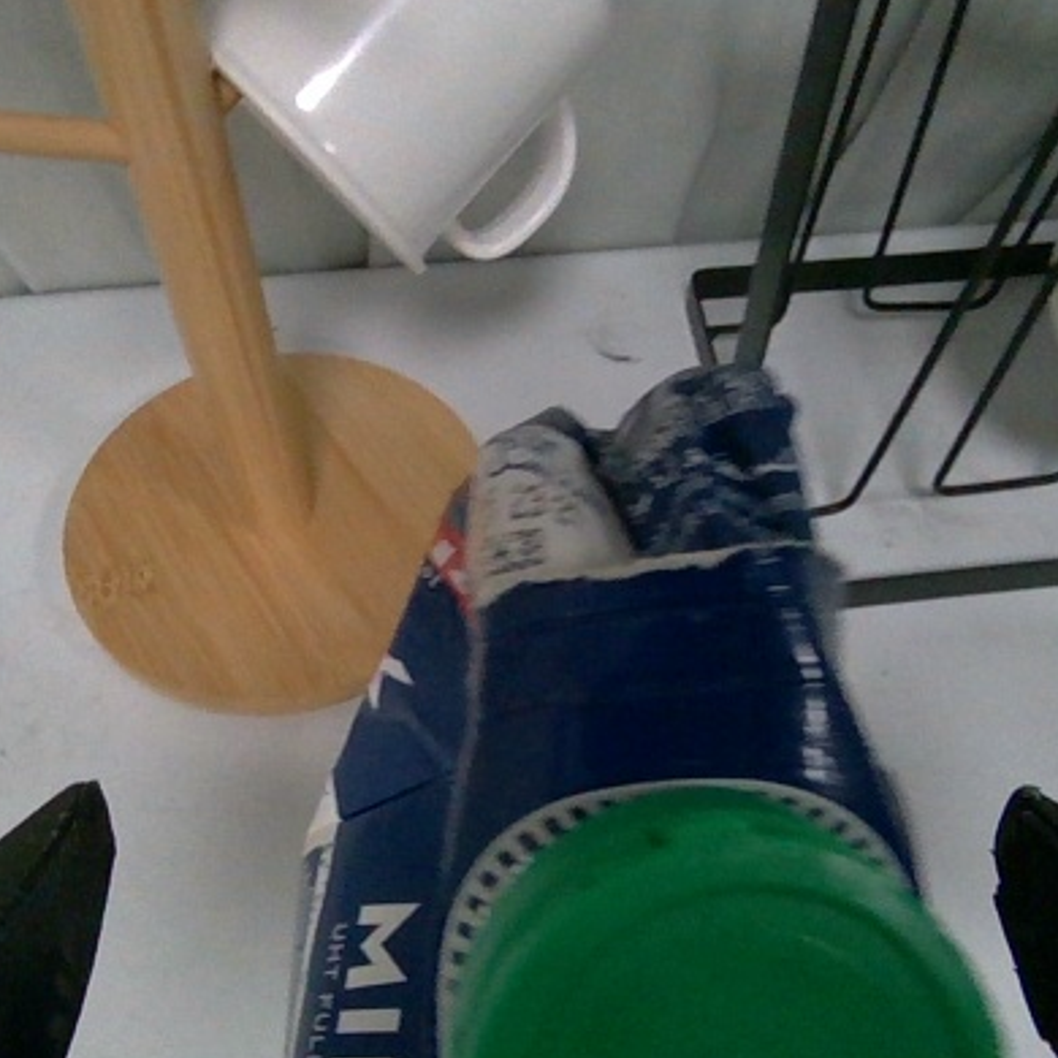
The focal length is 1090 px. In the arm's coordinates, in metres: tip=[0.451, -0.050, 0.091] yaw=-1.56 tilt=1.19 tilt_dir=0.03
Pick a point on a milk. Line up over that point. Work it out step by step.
Milk: pixel (649, 820)
Spot straight below the gripper: (528, 795)
Error right in the image ~ 0.003 m
Error up in the image ~ -0.022 m
Image right, in the arm's axes = (cos(yaw), sin(yaw)) = (cos(-1.56), sin(-1.56)) = (0.011, -1.000)
Image up, in the arm's axes = (-sin(yaw), cos(yaw)) = (1.000, 0.011)
Move = error right * image right + error up * image up = 0.003 * (0.011, -1.000) + (-0.022) * (1.000, 0.011) = (-0.022, -0.003) m
New position = tip + move = (0.451, -0.050) + (-0.022, -0.003) = (0.429, -0.053) m
Length of the move = sqrt((-0.022)**2 + (-0.003)**2) = 0.022 m
Lined up before the move (within 0.02 m)? 0.022 >= 0.02, so no
